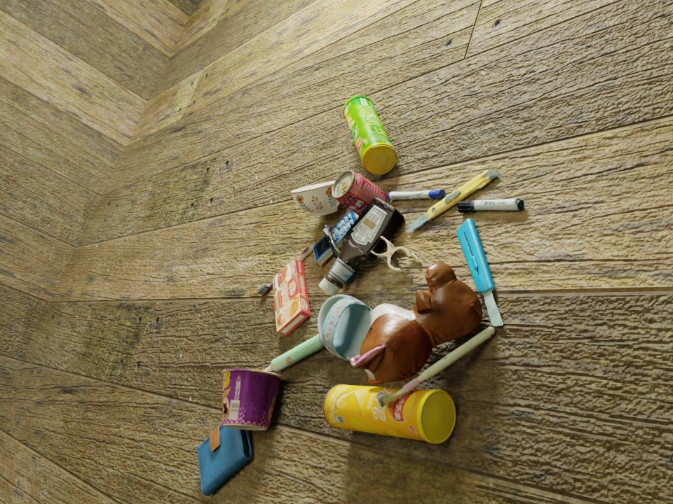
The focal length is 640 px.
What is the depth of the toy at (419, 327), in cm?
90.9
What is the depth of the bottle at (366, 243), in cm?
116.6
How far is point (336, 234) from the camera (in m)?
1.261
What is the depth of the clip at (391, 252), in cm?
109.6
